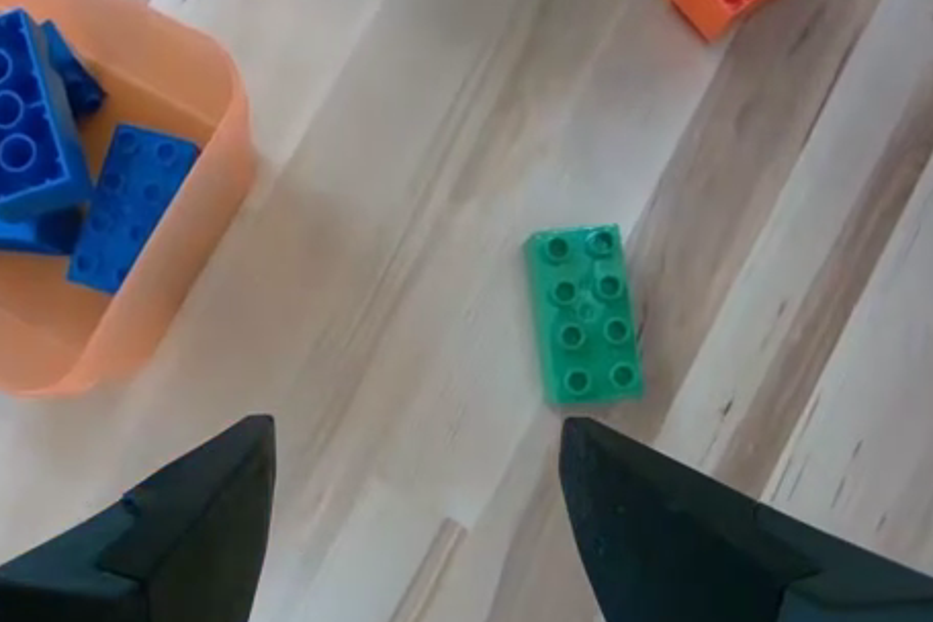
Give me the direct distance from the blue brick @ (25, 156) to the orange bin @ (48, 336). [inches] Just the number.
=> 3.0
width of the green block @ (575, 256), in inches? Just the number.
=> 1.3
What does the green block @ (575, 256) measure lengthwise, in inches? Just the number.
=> 2.5
